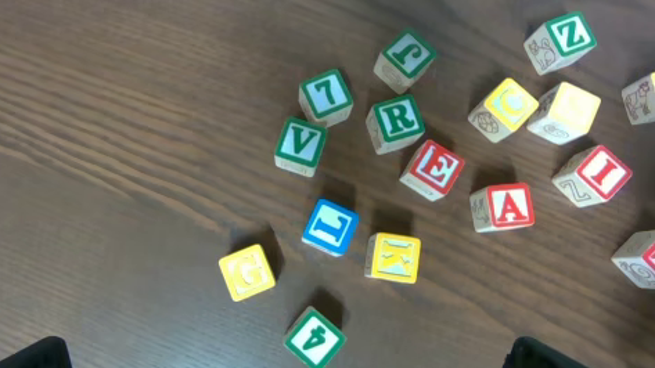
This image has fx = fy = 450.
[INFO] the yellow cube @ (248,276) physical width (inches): 1.2
